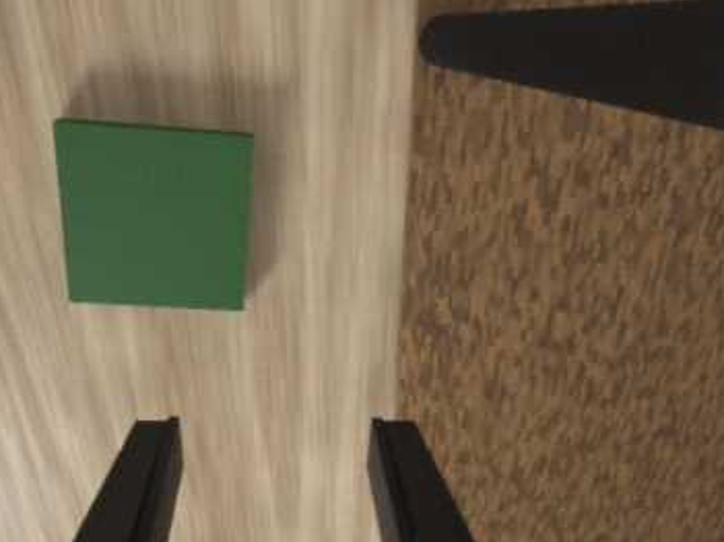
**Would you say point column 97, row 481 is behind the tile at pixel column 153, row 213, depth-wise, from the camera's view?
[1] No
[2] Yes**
[2]

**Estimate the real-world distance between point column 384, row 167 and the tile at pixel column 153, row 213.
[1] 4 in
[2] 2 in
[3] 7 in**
[1]

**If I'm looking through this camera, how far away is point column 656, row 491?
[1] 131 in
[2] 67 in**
[2]

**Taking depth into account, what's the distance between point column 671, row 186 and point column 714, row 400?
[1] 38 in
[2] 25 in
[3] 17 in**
[2]

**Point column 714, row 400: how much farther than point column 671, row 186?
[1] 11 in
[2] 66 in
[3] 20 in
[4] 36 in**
[1]

